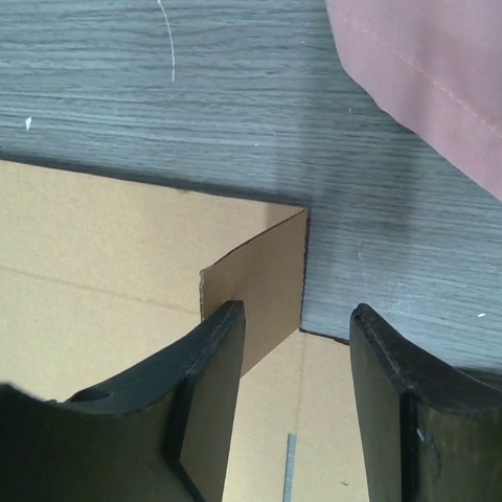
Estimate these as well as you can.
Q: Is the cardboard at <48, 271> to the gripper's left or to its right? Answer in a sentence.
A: From the hand's current position, the cardboard at <48, 271> is to the left.
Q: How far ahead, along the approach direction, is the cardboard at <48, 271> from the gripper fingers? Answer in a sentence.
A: Only counting the approach direction, the cardboard at <48, 271> is forward of the fingertip plane by 6.2 centimetres.
